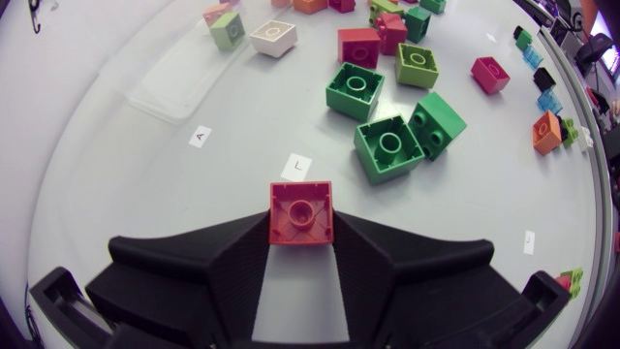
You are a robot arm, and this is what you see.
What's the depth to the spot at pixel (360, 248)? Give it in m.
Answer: 0.062 meters
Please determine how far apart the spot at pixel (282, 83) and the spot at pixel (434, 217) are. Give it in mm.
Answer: 152 millimeters
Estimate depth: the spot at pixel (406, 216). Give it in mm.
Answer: 119 millimeters
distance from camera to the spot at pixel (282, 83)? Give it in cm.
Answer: 17.5 centimeters
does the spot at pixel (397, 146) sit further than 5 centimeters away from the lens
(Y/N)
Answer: Y
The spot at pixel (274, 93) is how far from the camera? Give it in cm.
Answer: 17.1 centimeters
